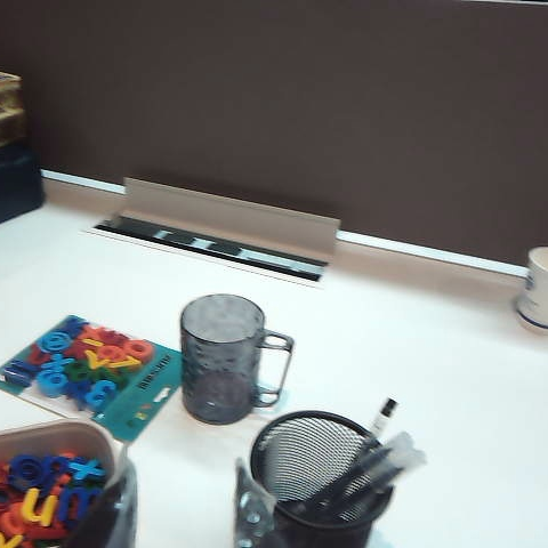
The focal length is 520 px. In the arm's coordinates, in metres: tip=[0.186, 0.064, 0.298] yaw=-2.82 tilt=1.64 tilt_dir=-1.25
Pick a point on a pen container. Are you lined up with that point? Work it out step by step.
Pen container: pixel (314, 474)
Going straight down, the gripper lands: below the image
Error right in the image: about 0.075 m
Error up in the image: about 0.203 m
Image right, in the arm's axes = (cos(yaw), sin(yaw)) = (cos(-2.82), sin(-2.82)) = (-0.949, -0.316)
Image up, in the arm's axes = (-sin(yaw), cos(yaw)) = (0.316, -0.949)
Move = error right * image right + error up * image up = 0.075 * (-0.949, -0.316) + 0.203 * (0.316, -0.949) = (-0.007, -0.216) m
New position = tip + move = (0.186, 0.064) + (-0.007, -0.216) = (0.179, -0.152) m
Length of the move = sqrt((-0.007)^2 + (-0.216)^2) = 0.216 m
Lined up (within 0.02 m)? 0.216 >= 0.02, so no
